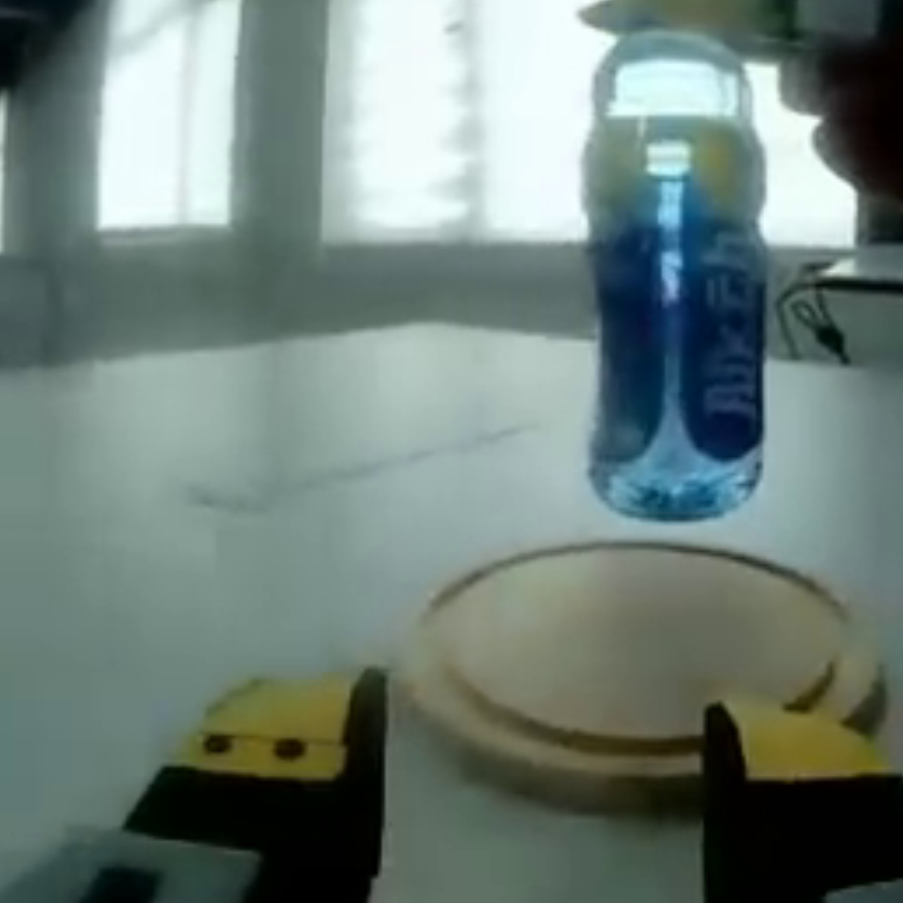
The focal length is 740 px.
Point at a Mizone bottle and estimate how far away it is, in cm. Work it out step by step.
Pixel: (677, 281)
Edges: (677, 29), (677, 519)
Size in pixels = 519 - 29 = 490 px
Physical size ≈ 18.2 cm
Depth = focal length · physical size / size in pixels = 740 · 18.2 / 490 = 27.5 cm
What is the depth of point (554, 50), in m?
1.742
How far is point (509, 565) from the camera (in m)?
0.302
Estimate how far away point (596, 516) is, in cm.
40.8
